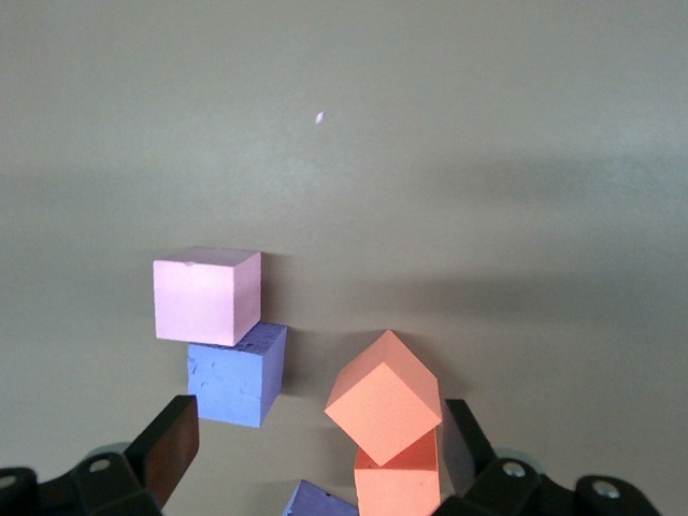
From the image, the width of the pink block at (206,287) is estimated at 8.0 cm.
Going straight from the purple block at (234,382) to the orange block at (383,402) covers 11.1 cm.
